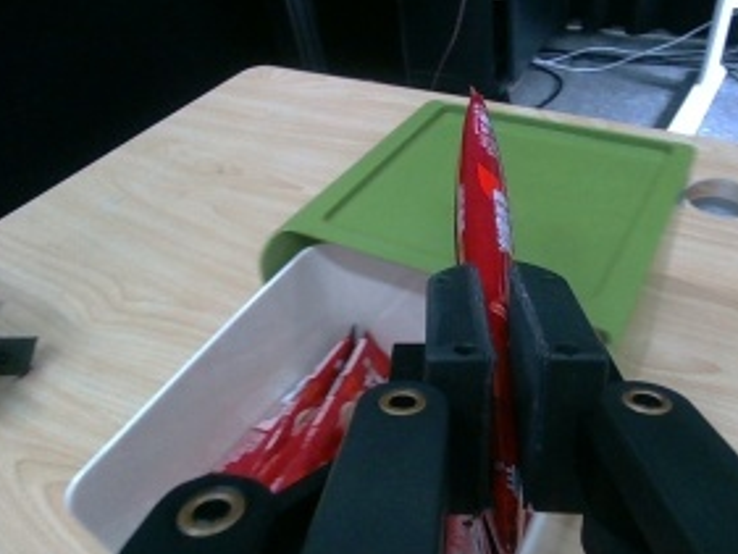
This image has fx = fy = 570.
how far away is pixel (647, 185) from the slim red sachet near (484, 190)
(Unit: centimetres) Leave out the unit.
13.6
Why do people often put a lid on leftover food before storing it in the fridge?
A lid helps keep the food from drying out and stops smells from spreading.
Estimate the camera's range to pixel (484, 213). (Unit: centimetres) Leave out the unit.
11.8
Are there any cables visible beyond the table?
Yes, there are.
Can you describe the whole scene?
A black gripper holds a slim red packet upright above a white container with more red packets inside. The container sits on a light wood-look table, next to a green lid or mat. Behind the table there are dark shapes and some cables on the floor.
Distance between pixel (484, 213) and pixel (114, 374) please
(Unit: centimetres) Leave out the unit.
32.6
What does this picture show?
It shows a black gripper holding a thin red packet over a white bin on a table.
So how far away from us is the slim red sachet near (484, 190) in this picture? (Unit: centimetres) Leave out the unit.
12.3
